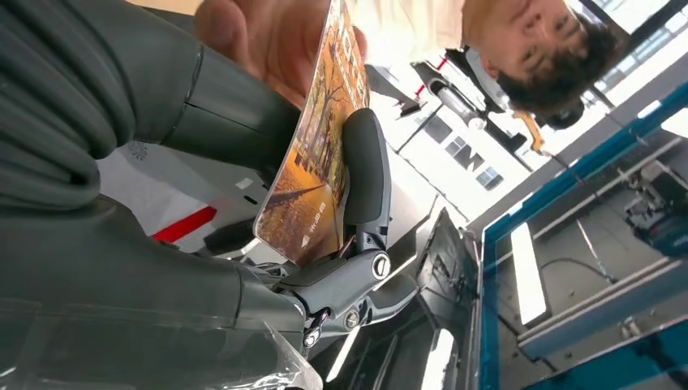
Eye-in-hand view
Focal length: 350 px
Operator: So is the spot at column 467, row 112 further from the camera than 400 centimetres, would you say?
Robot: Nope
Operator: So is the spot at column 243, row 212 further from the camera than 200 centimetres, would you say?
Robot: Nope
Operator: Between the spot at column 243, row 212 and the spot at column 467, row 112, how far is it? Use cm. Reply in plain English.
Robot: Just about 131 centimetres.
